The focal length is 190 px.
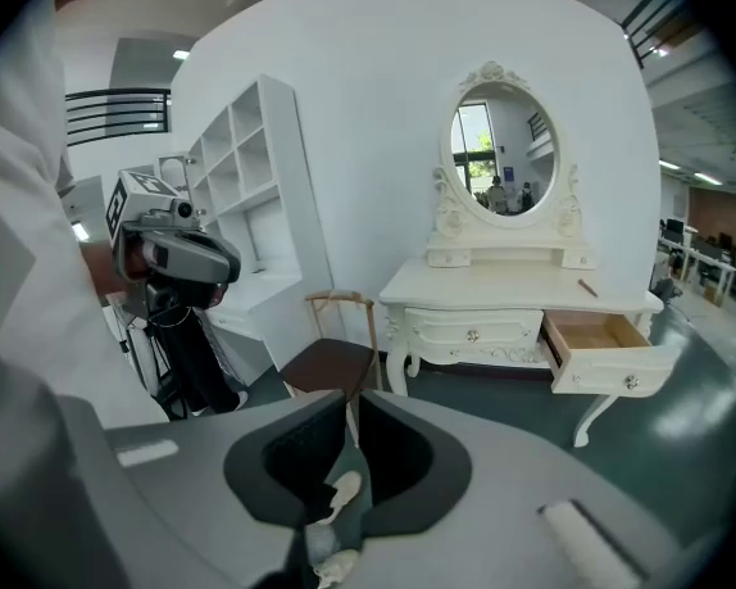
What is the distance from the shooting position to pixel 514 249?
74.1 cm

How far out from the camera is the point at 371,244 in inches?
42.86

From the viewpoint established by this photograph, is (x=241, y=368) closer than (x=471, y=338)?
No

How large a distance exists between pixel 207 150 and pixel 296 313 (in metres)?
1.49

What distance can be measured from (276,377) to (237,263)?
1626mm

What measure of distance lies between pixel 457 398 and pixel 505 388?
333 millimetres

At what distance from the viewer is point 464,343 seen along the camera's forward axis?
1.874 ft

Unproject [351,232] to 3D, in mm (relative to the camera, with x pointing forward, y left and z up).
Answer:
(1109, 92, 362)

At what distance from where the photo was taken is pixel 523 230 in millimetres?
706

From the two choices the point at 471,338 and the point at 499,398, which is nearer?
the point at 471,338

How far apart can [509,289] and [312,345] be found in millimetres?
1001

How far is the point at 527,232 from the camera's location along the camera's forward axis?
70.3 centimetres

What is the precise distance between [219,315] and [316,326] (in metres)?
0.58

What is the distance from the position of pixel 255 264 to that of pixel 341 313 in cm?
90.2

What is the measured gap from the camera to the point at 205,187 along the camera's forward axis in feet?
4.16

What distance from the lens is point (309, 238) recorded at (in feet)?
3.59

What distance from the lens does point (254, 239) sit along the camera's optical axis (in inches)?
59.31

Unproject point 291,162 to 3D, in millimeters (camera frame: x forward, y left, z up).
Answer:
(933, 421, 752)

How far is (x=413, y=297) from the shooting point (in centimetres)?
62.0

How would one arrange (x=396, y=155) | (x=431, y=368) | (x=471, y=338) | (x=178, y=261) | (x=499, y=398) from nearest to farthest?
(x=178, y=261) < (x=471, y=338) < (x=396, y=155) < (x=499, y=398) < (x=431, y=368)

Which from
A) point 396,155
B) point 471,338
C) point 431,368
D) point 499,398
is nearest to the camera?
point 471,338

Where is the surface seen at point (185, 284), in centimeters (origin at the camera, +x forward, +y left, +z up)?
(14.0, 17.2, 1.1)

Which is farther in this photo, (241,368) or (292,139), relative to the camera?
(241,368)
